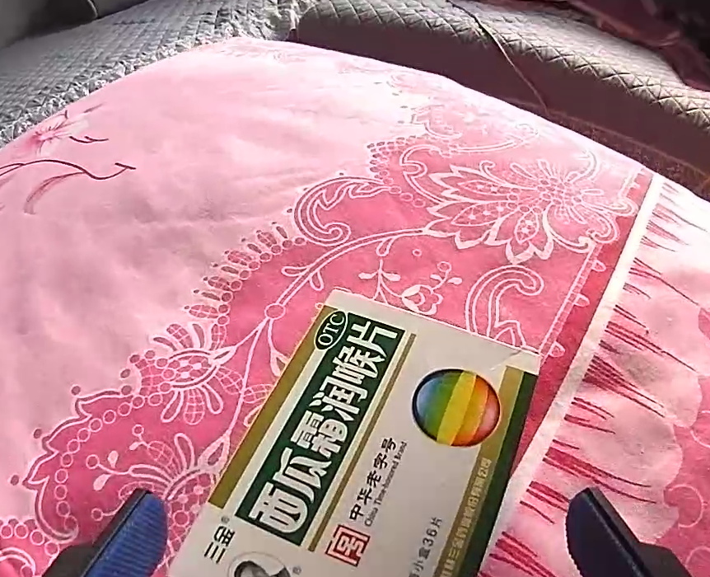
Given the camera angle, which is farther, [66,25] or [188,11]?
[66,25]

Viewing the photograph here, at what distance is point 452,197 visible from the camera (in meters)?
0.21

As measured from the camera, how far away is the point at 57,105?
2.300 ft

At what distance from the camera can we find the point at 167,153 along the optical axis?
0.25 meters

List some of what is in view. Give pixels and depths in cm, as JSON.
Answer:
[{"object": "pink flowered cloth", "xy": [123, 209], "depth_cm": 22.5}, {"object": "grey quilted couch", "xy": [205, 28], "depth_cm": 92.8}]

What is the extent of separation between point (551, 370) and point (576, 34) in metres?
1.01

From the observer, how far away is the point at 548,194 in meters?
0.21

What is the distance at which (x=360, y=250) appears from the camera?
0.641ft

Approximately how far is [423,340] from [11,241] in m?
0.22

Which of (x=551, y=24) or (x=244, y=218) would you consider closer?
(x=244, y=218)

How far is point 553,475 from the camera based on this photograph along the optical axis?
13.3 centimetres

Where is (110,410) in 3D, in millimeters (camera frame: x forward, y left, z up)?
(153, 82, -39)

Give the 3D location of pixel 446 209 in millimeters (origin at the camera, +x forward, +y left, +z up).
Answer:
(208, -38, 33)

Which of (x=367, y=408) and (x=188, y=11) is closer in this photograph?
(x=367, y=408)

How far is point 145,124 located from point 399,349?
9.23 inches

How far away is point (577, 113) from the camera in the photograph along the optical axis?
764 millimetres

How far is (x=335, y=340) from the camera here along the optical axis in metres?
0.14

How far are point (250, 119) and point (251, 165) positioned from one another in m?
0.05
